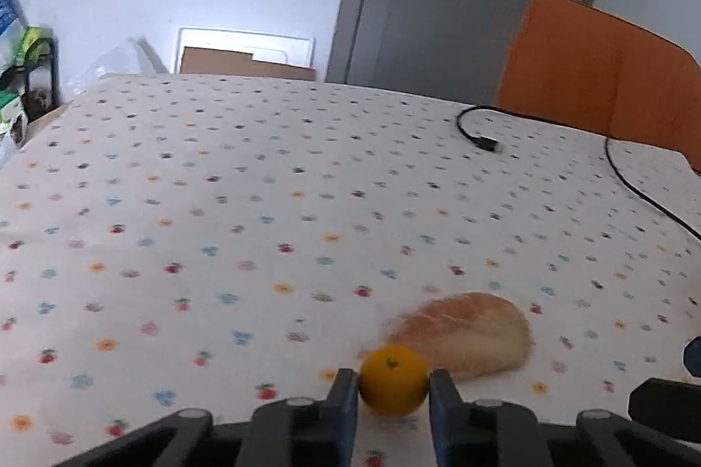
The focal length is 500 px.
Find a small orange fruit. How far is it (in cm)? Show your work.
Location: (395, 373)
Opposite edges: (394, 345), (394, 416)
Size in pixels = 416 − 345 = 71 px
Real size ≈ 2.3 cm
Distance = focal length × real size ÷ size in pixels = 500 × 2.3 ÷ 71 = 16.2 cm
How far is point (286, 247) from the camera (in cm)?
24.0
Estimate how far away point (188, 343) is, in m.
0.177
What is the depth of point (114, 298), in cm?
18.5
